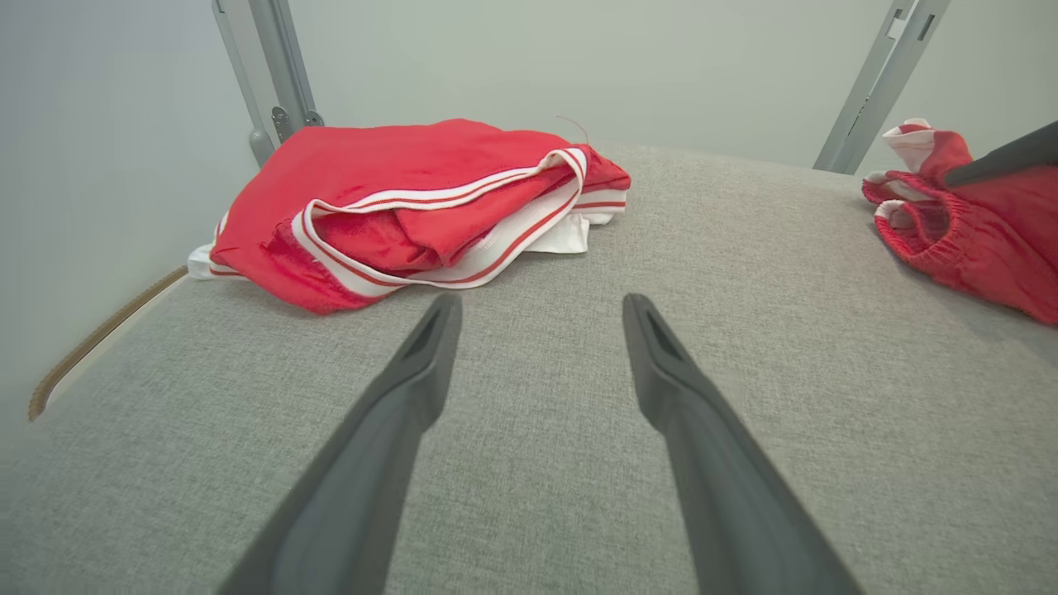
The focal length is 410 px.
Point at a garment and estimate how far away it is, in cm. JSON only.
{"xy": [380, 209], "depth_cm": 22.9}
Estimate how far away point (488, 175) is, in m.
0.257
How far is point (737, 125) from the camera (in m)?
0.689
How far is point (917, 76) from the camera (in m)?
0.594
